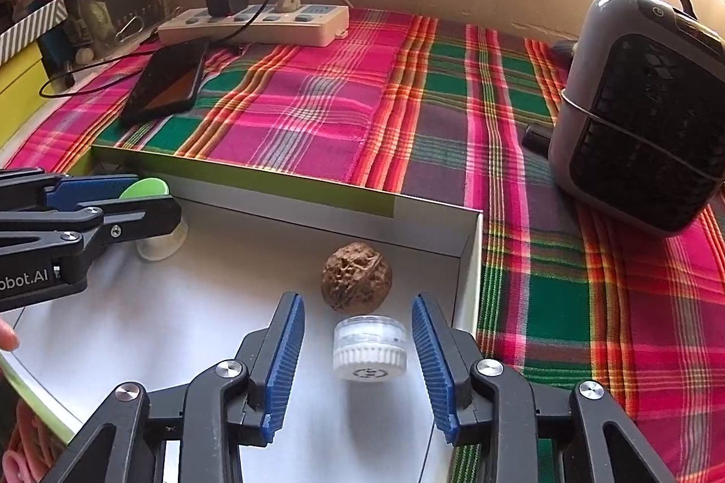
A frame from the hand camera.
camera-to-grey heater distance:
0.149 meters
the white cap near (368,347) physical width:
0.025 meters
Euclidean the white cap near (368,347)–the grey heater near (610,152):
0.159 meters
